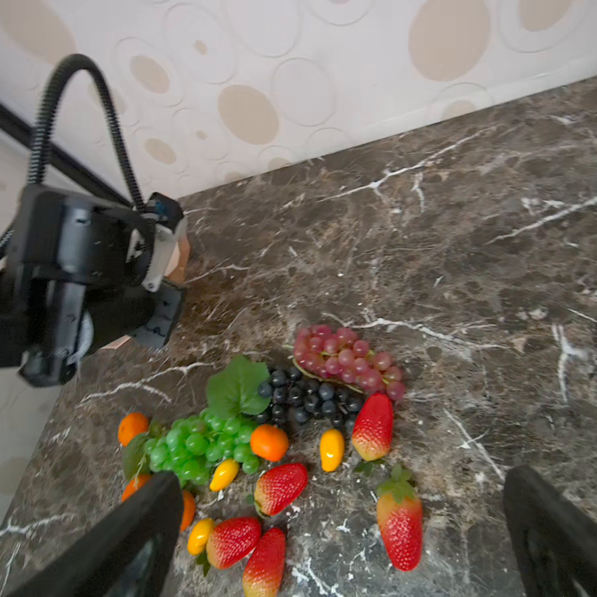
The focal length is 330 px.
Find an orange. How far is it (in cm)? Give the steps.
Location: (270, 440)
Endpoints: (252, 433), (286, 451)
Apparent span = √((286 − 252)² + (451 − 433)²) = 38 px
Real span ≈ 4.2 cm
Distance from the camera = focal length × real span / apparent span = 330 × 4.2 / 38 = 36.5 cm
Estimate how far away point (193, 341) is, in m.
0.539
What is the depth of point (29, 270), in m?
0.233
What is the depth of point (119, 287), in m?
0.311
